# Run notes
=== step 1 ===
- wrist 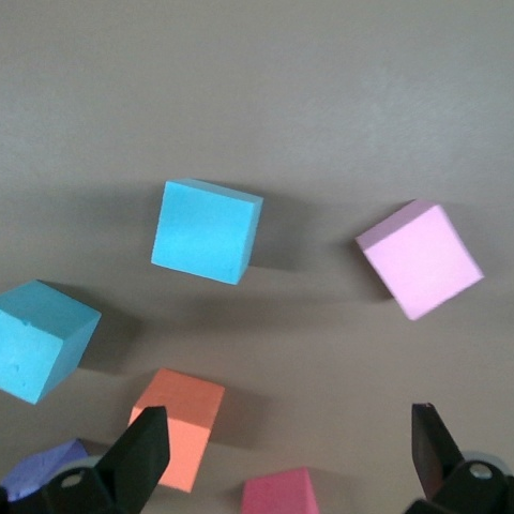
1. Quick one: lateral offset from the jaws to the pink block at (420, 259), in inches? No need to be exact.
right by 3 inches
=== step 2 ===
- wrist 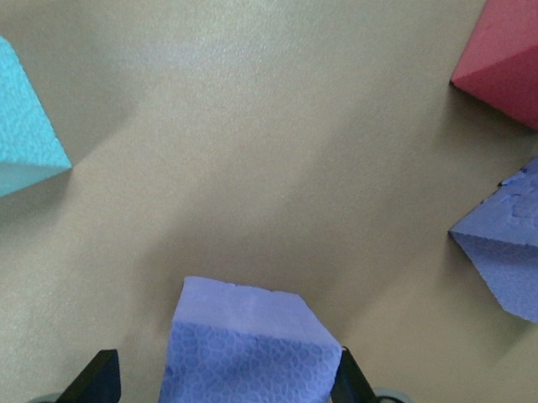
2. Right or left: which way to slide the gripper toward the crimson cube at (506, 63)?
right
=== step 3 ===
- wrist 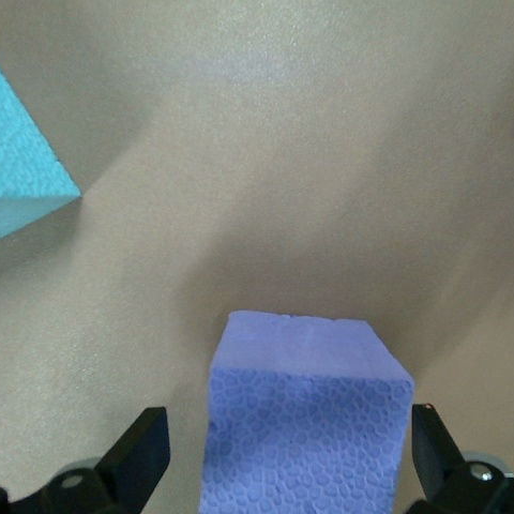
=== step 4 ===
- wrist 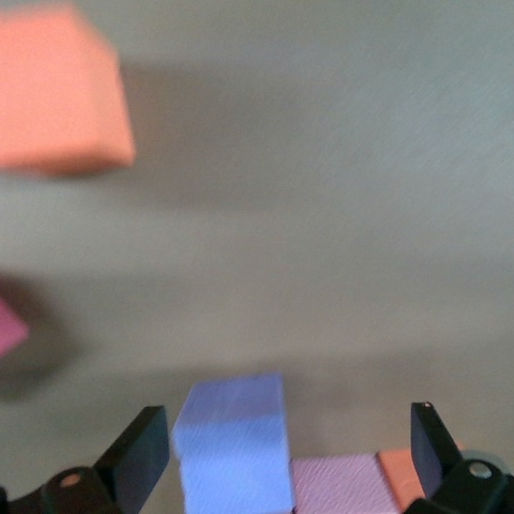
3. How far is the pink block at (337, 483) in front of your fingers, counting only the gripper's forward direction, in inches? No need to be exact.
4 inches
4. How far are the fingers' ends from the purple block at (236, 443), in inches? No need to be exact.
3 inches
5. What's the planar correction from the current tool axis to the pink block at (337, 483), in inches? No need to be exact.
right by 1 inch, then down by 4 inches
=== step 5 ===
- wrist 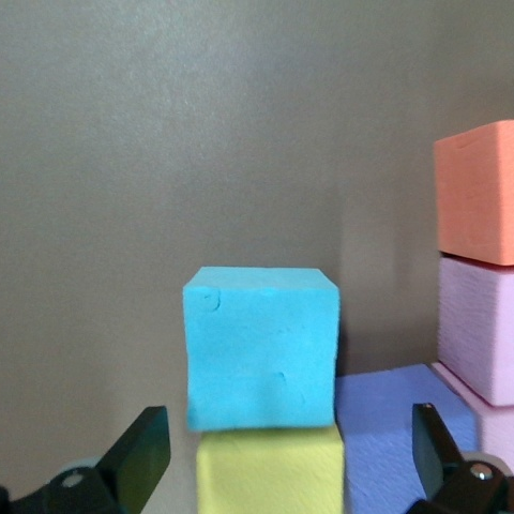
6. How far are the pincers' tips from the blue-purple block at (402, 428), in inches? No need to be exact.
2 inches
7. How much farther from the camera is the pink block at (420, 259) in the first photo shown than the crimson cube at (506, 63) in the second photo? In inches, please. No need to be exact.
5 inches
